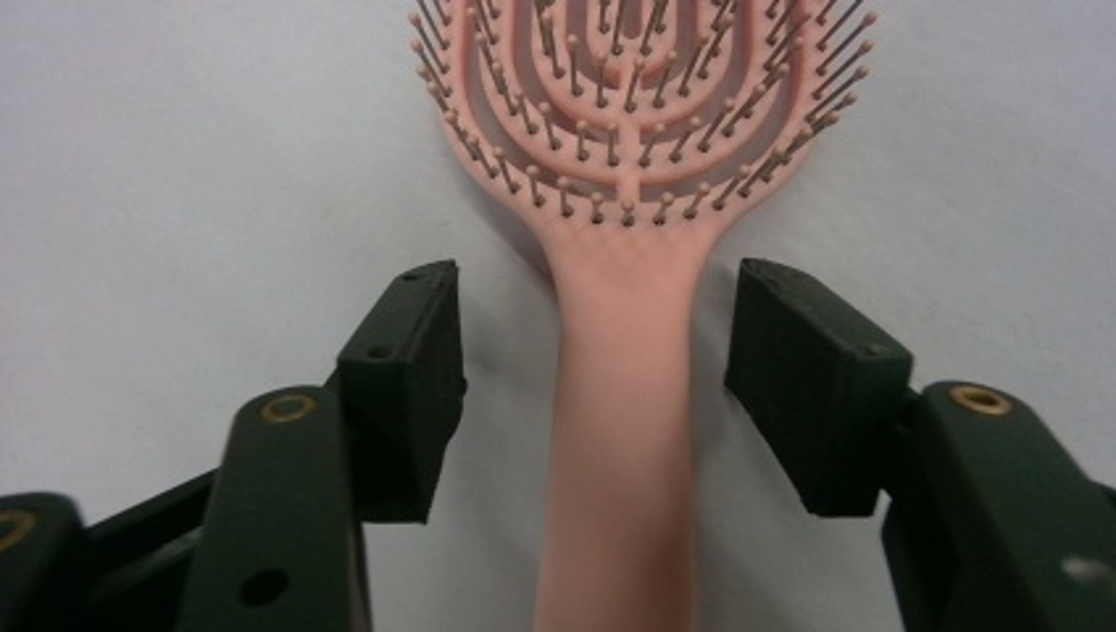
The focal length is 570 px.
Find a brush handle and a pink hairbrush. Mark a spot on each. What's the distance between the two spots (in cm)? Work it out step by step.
Brush handle: pixel (617, 543), depth ~ 7.9 cm
Pink hairbrush: pixel (638, 111), depth ~ 9.9 cm
Gap in the image plane ~ 6.7 cm
Depth gap = 9.9 - 7.9 = 2.0 cm
Total distance = sqrt(gap in the image plane**2 + depth gap**2) = sqrt(6.7**2 + 2.0**2) = 7.0 cm
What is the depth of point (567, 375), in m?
0.08
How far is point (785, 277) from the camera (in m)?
0.09
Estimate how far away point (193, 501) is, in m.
0.06
